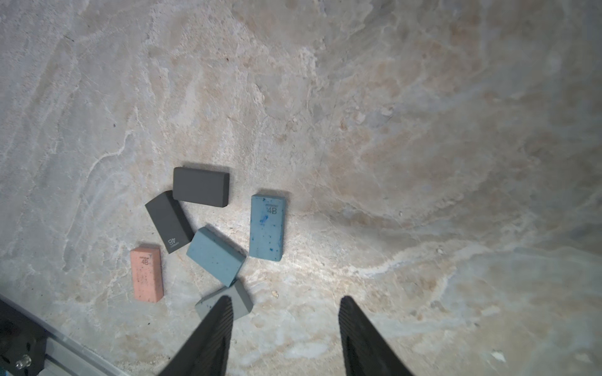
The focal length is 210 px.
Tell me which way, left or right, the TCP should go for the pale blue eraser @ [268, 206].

left

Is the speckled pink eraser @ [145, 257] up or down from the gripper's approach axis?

down

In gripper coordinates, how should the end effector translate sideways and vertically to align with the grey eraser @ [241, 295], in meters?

left: 0.038m / down: 0.060m

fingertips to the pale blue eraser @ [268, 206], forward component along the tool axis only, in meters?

approximately 0.069m

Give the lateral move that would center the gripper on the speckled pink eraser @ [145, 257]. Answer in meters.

left: 0.125m

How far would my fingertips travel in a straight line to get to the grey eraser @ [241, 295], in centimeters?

approximately 8.8cm

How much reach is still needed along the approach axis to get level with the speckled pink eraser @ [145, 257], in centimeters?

approximately 7.6cm

